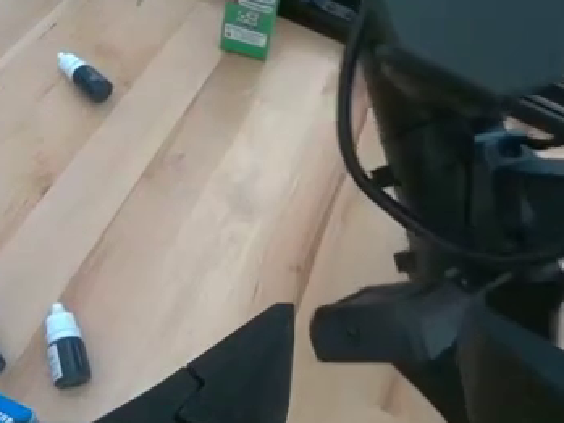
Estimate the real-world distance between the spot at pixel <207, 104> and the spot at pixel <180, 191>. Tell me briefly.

Roughly 3.6 in.

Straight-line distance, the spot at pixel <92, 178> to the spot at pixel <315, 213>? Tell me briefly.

It comes to 6.3 in.

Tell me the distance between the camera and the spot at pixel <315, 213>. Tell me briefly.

Looks like 15.7 in.

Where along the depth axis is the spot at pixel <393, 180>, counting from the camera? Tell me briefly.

It's roughly 9.2 in from the lens.

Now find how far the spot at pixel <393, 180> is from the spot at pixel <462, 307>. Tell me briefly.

My estimate is 2.9 in.

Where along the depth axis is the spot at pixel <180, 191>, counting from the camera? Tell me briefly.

Its depth is about 15.3 in.

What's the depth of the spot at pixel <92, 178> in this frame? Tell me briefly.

Its depth is about 14.9 in.

